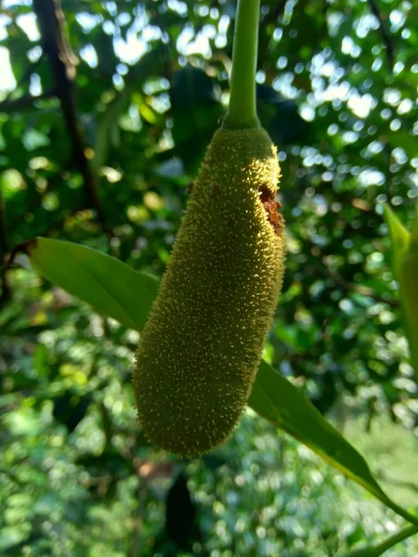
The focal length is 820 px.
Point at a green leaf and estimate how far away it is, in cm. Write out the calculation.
Location: (95, 278)
Opposite edges: (23, 244), (150, 307)
Span in pixels = sqrt((150 - 23)^2 + (307 - 244)^2) = 142 px
Real span ≈ 5.0 cm
Depth = focal length * real span / span in pixels = 820 * 5.0 / 142 = 28.9 cm
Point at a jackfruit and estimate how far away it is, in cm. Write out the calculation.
Location: (215, 300)
Opposite edges: (176, 453), (256, 127)
Span in pixels = sqrt((256 - 176)^2 + (453 - 127)^2) = 336 px
Real span ≈ 9.9 cm
Depth = focal length * real span / span in pixels = 820 * 9.9 / 336 = 24.2 cm
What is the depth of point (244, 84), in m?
0.253
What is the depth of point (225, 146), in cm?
25.1
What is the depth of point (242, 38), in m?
0.250
